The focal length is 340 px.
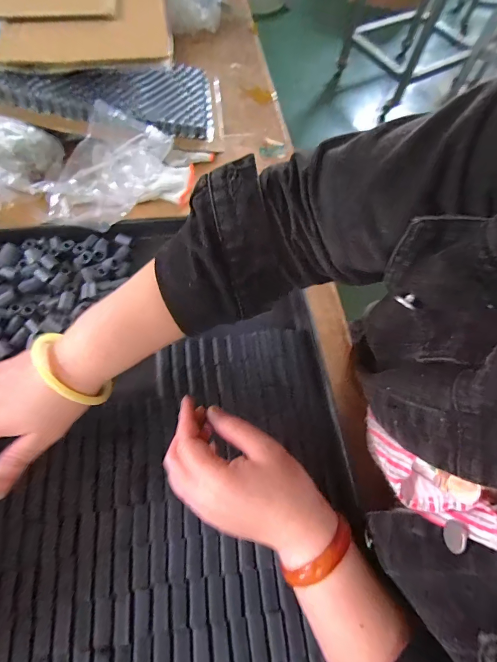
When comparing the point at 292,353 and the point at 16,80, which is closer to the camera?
the point at 292,353

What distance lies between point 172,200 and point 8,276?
0.734ft

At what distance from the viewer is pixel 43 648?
0.261 m

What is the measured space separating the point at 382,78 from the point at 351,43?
0.271 m

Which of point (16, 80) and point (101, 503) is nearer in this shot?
point (101, 503)

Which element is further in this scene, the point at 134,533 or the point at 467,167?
the point at 134,533

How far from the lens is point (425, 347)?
0.222 m

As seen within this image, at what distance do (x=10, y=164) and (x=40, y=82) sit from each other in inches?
5.24

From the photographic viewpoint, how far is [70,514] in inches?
11.91

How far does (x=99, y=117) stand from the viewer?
471mm

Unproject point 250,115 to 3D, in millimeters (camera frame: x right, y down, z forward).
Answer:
(3, -382, 600)

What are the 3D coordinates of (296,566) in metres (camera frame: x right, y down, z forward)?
(0.034, 0.165, 0.238)

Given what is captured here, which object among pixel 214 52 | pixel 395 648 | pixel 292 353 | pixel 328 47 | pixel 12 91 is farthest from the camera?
pixel 328 47

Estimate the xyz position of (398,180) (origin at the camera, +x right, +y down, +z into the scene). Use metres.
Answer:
(0.087, -0.087, 0.196)

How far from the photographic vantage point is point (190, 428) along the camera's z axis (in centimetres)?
26.0

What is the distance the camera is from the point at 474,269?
172 mm

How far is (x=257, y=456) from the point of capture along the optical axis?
24.9 cm

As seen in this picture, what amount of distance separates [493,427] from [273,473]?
0.138 meters

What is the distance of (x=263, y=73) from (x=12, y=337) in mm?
649

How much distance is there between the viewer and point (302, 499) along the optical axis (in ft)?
0.792

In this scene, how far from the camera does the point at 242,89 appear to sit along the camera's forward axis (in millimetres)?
622

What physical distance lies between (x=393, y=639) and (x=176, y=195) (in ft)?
1.647

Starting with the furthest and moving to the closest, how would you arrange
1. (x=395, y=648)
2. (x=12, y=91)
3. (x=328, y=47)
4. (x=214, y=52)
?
(x=328, y=47) → (x=214, y=52) → (x=12, y=91) → (x=395, y=648)
